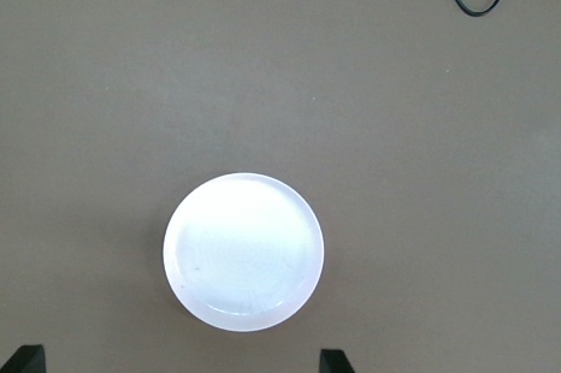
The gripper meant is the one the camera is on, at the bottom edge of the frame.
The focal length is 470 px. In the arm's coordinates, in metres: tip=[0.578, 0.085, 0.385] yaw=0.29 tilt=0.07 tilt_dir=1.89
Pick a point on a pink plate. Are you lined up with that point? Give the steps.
Pink plate: at (244, 253)
Where the gripper would land: (205, 229)
Error right in the image ≈ 0.045 m
Error up in the image ≈ -0.029 m
Image right, in the arm's axes = (cos(yaw), sin(yaw)) = (cos(0.29), sin(0.29)) = (0.958, 0.286)
Image up, in the arm's axes = (-sin(yaw), cos(yaw)) = (-0.286, 0.958)
Move = error right · image right + error up · image up = 0.045 · (0.958, 0.286) + (-0.029) · (-0.286, 0.958) = (0.051, -0.015) m
Target = tip + move = (0.578, 0.085) + (0.051, -0.015) = (0.629, 0.070) m
Length of the move = √(0.051² + (-0.015)²) = 0.053 m
Lined up (within 0.02 m)? 0.053 ≥ 0.02, so no
